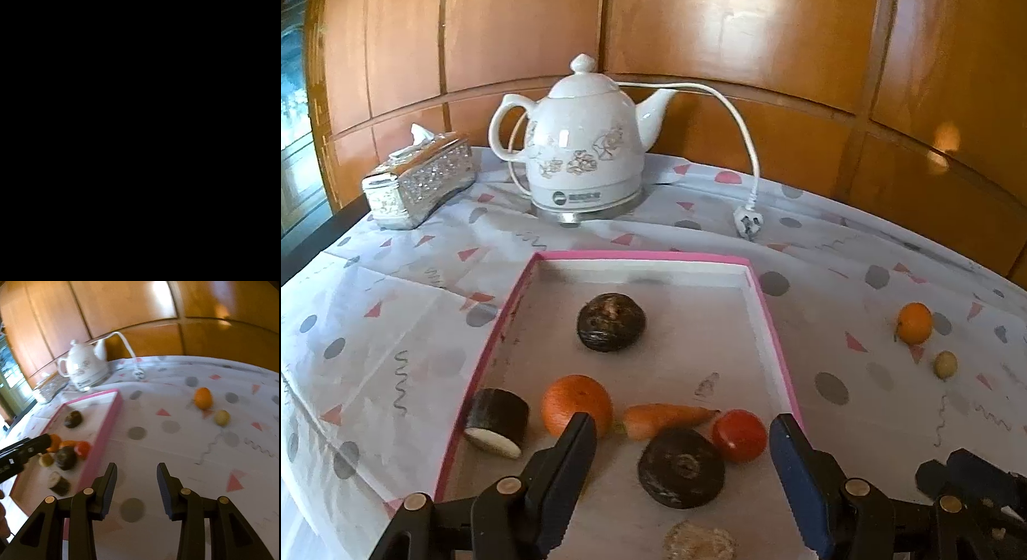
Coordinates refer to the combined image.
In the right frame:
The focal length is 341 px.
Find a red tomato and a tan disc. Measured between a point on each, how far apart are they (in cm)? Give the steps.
Red tomato: pixel (739, 433), depth ≈ 17.3 cm
Tan disc: pixel (698, 552), depth ≈ 12.5 cm
Difference across the image ≈ 4.9 cm
Depth difference = 17.3 - 12.5 = 4.8 cm
Distance = sqrt(difference across the image^2 + depth difference^2) = sqrt(4.9^2 + 4.8^2) = 6.9 cm
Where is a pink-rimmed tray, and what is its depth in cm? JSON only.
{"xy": [722, 330], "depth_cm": 26.0}
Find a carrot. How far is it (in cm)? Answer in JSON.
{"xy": [668, 419], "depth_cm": 18.3}
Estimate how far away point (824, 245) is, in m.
0.39
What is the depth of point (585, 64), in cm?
28.9
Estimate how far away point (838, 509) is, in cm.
6.7
